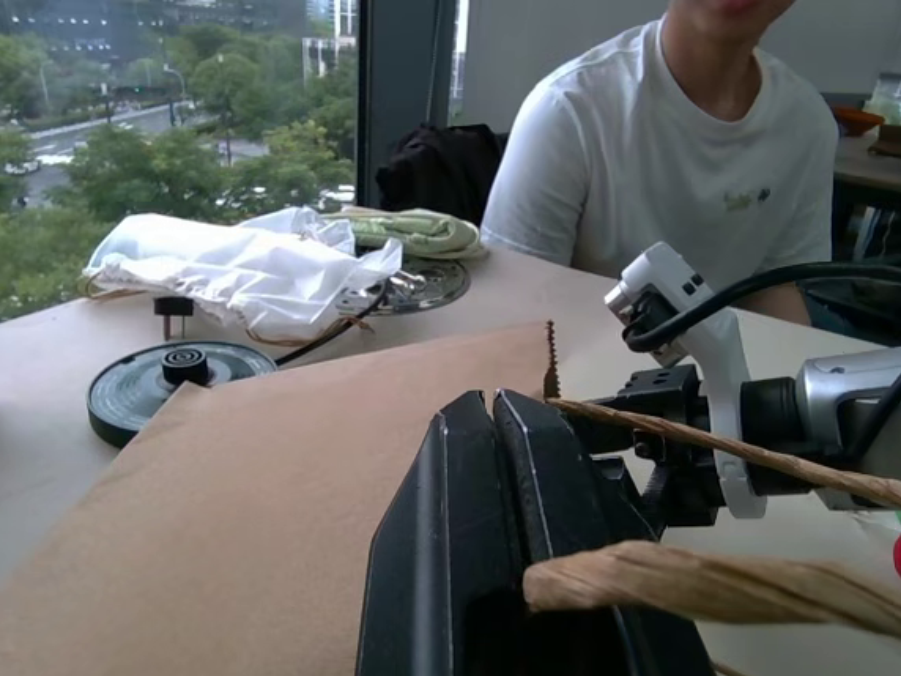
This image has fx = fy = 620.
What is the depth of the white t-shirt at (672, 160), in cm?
80.3
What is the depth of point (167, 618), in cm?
14.0
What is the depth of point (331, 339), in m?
0.481
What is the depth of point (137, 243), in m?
0.534
